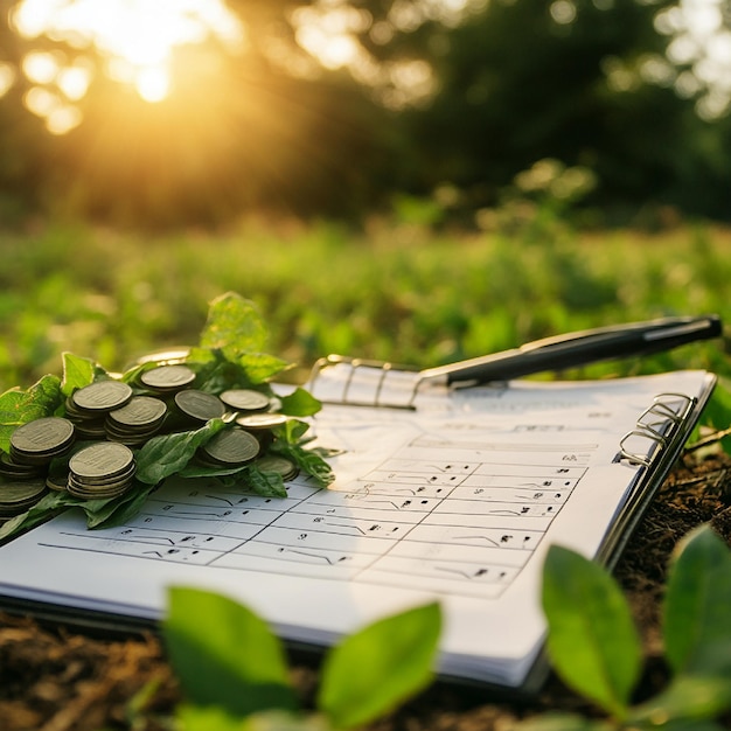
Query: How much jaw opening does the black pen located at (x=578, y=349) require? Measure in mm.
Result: 14 millimetres.
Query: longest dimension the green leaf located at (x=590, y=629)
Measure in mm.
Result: 50 millimetres.
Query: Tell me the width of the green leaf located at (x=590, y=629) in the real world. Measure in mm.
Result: 24 millimetres.
